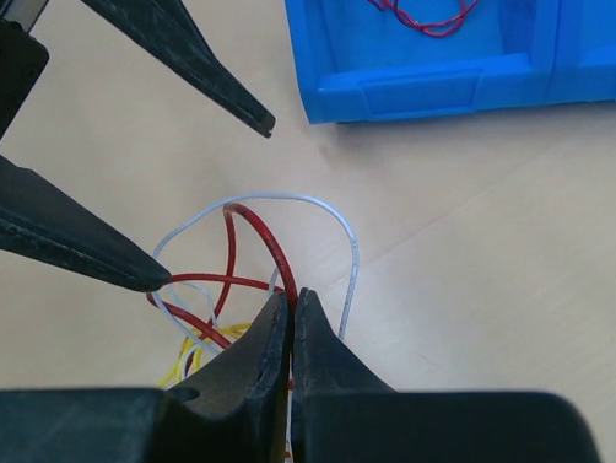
[request] Give the 3D distance separating the spot at (595, 345) and the spot at (308, 254).
A) 17.2 centimeters B) 37.6 centimeters
[reply] A) 17.2 centimeters
[request] Please determine whether the spot at (239, 344) is closer to the camera than the spot at (595, 345).
A) No B) Yes
[reply] B) Yes
[request] Let me know the depth of the spot at (69, 130).
A) 20.9 centimeters B) 42.8 centimeters
[reply] B) 42.8 centimeters
[request] Tell me the distance between the spot at (309, 190) and the spot at (207, 57).
A) 66.4 centimeters B) 115.0 centimeters C) 38.3 centimeters D) 22.1 centimeters
[reply] D) 22.1 centimeters
[request] Which is closer: the spot at (309, 190), the spot at (19, 98)?
A) the spot at (19, 98) B) the spot at (309, 190)
[reply] A) the spot at (19, 98)
[request] Using depth, how far is the spot at (19, 98) from the spot at (69, 130)?
A) 14.2 centimeters B) 61.7 centimeters C) 6.8 centimeters D) 29.6 centimeters
[reply] D) 29.6 centimeters
